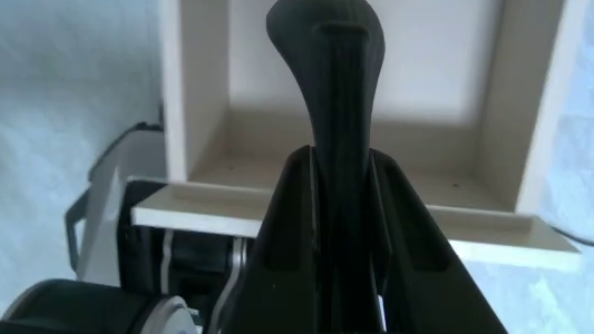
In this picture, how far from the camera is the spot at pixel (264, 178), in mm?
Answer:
Approx. 432 millimeters.
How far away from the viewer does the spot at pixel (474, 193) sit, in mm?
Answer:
Approx. 431 millimeters.
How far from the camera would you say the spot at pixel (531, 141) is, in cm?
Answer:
Approx. 35 centimeters.
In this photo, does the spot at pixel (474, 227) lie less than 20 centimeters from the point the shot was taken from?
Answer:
No.
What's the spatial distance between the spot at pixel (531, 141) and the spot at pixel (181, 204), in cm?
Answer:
Approx. 35 centimeters.
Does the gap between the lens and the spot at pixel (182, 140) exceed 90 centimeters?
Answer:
No.
